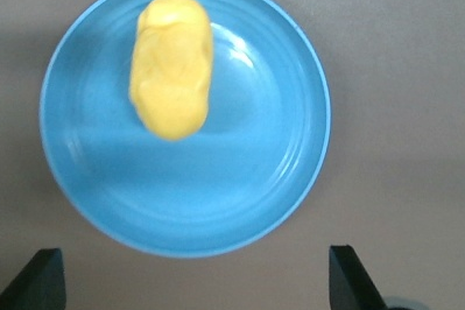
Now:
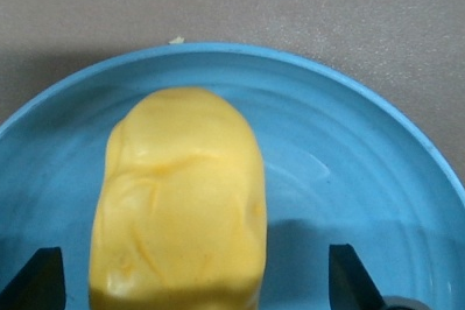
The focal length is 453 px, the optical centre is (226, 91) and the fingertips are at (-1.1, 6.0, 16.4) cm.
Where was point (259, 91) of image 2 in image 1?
[214, 0]
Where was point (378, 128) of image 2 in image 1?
[274, 20]
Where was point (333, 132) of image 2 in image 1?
[253, 23]
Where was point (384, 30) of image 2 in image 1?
out of view
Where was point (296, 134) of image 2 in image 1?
[233, 24]
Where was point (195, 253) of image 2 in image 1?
[179, 64]
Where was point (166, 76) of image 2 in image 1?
out of view
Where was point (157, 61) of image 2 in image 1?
out of view
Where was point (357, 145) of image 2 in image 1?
[265, 30]
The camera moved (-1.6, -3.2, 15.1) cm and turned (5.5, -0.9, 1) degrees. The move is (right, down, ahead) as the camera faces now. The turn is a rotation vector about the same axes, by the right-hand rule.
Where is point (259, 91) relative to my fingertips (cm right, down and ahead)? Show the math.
In image 1: (214, 0)
Lens distortion: small
Corrected for the turn = (214, 0) rotated by (-5.5, 0.9, -1) degrees = (220, 45)
Parallax in y = 45 - 91 = -46 px
Pixels from centre = 45 - 91 = -46 px
Depth = (focal length · move down - pixels from centre · move ahead) / parallax = (453 · (-3.2) - (-46) · 15.1) / (-46) = (-1449.6 - (-694.6)) / (-46) = -755 / (-46) = 16.4 cm
Right of the camera = (x - centre x) · depth / focal length = (259 - 226) · 16.4 / 453 = 1.2 cm
Down from the camera = (y - centre y) · depth / focal length = (91 - 91) · 16.4 / 453 = 0.0 cm
Offset = (right, down, depth) - fingertips = (1.2, 0.0, 16.4) - (-1.1, 6.0, 16.4) = (2.3, -6.0, 0.0) cm
Between the fingers? no
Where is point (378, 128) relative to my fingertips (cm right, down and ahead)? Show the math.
In image 1: (274, 20)
Lens distortion: small
Corrected for the turn = (274, 20) rotated by (-5.5, 0.9, -1) degrees = (280, 63)
Parallax in x = 280 - 378 = -98 px
Pixels from centre = 280 - 226 = 54 px
Depth = (focal length · move right - pixels from centre · move ahead) / parallax = (453 · (-1.6) - 54 · 15.1) / (-98) = (-724.8 - 815.4) / (-98) = -1540.2 / (-98) = 15.7 cm
Right of the camera = (x - centre x) · depth / focal length = (378 - 226) · 15.7 / 453 = 5.3 cm
Down from the camera = (y - centre y) · depth / focal length = (128 - 91) · 15.7 / 453 = 1.3 cm
Offset = (right, down, depth) - fingertips = (5.3, 1.3, 15.7) - (-1.1, 6.0, 16.4) = (6.4, -4.7, -0.7) cm
Between the fingers? no
